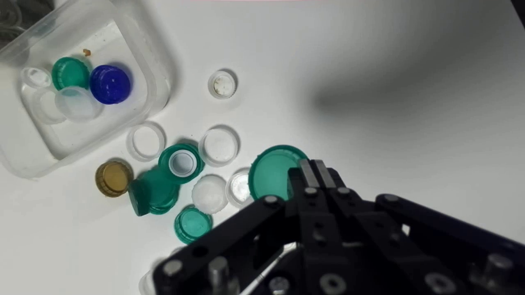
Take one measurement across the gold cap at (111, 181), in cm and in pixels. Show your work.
Real size ≈ 4.3 cm
Edges: (105, 196), (120, 161)
Size in the image = sqrt((120 - 105)^2 + (196 - 161)^2) = 38 px
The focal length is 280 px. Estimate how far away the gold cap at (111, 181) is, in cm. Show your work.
Depth = focal length * real size / size in the image = 280 * 4.3 / 38 = 31.7 cm
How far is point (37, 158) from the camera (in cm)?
33.4
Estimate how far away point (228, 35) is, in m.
0.278
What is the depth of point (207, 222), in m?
0.305
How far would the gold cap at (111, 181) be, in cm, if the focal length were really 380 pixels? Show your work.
Depth = focal length * real size / size in the image = 380 * 4.3 / 38 = 43.0 cm
